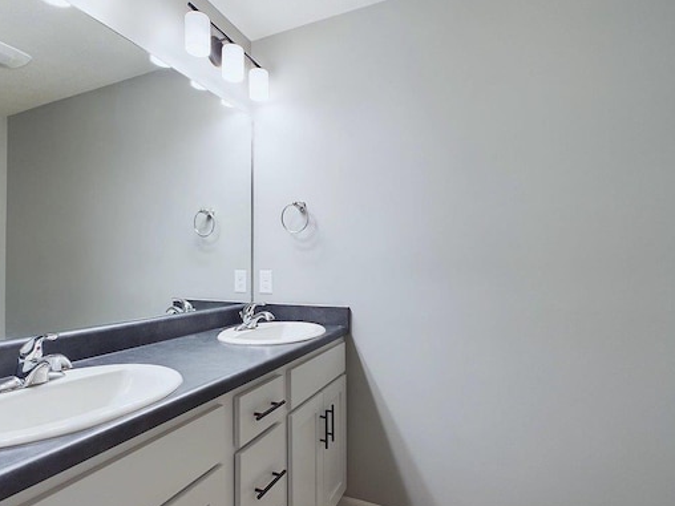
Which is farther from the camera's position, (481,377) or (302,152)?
(302,152)

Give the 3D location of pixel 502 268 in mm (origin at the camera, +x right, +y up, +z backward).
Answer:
(671, -69, -1610)

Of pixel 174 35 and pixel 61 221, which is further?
pixel 174 35

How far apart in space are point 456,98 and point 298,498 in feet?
5.62

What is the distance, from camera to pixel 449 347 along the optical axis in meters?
1.67

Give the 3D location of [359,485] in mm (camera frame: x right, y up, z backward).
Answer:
(100, -1110, -1790)

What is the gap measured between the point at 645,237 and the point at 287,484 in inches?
60.4

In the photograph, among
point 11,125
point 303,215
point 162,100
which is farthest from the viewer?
point 303,215

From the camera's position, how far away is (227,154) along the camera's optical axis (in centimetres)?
196

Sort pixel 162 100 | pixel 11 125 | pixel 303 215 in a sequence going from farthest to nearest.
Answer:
pixel 303 215
pixel 162 100
pixel 11 125

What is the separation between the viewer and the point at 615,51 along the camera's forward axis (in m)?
1.51

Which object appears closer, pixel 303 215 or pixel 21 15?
pixel 21 15

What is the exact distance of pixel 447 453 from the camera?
166 cm

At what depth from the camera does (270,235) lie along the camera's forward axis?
6.55 feet

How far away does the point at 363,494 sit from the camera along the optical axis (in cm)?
178

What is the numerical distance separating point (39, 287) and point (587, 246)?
1881mm

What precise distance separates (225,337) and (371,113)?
3.98 ft

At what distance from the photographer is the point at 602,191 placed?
1.50m

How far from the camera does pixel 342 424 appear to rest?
1.76m

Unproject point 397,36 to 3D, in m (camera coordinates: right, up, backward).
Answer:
(0.27, 0.99, -1.82)

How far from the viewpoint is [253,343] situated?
1376 millimetres

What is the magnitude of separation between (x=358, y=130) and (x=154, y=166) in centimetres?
93

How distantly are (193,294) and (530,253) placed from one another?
4.77ft
